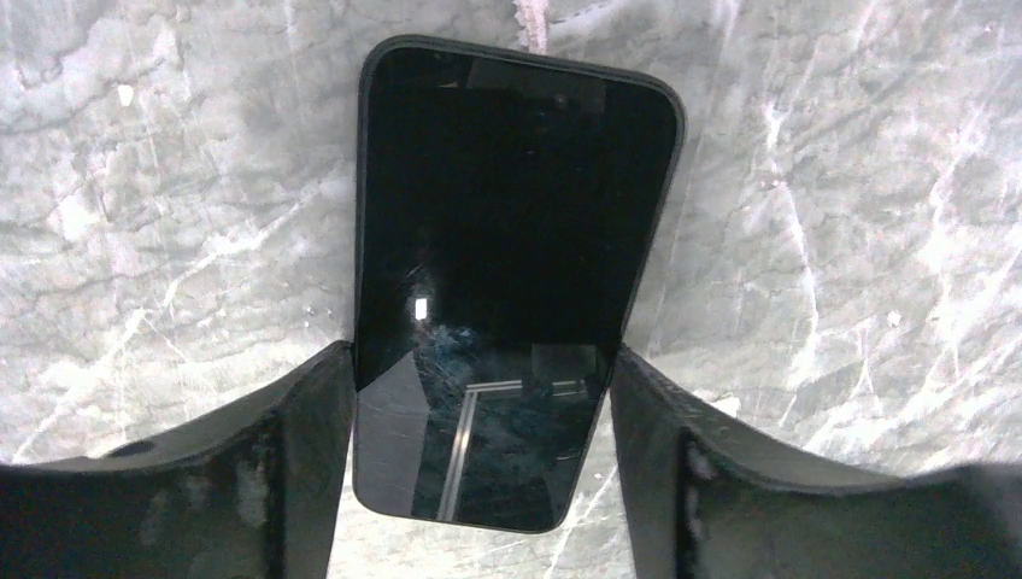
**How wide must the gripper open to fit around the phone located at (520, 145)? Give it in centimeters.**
About 7.1 cm across.

